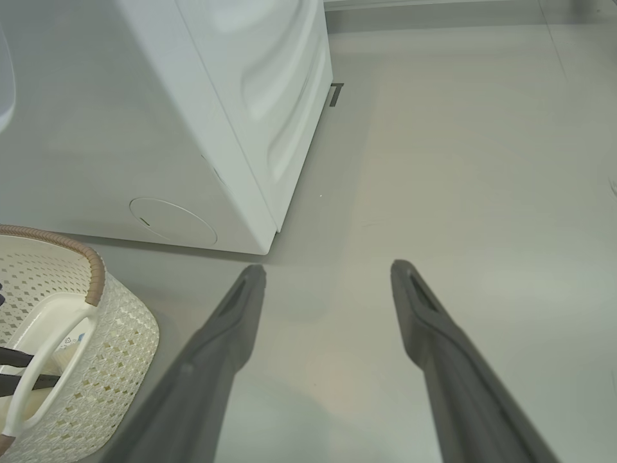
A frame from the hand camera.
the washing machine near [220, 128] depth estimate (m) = 0.304
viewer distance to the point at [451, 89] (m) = 0.609
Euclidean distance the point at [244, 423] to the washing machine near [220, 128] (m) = 0.310
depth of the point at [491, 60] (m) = 0.643
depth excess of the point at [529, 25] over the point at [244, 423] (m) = 0.347
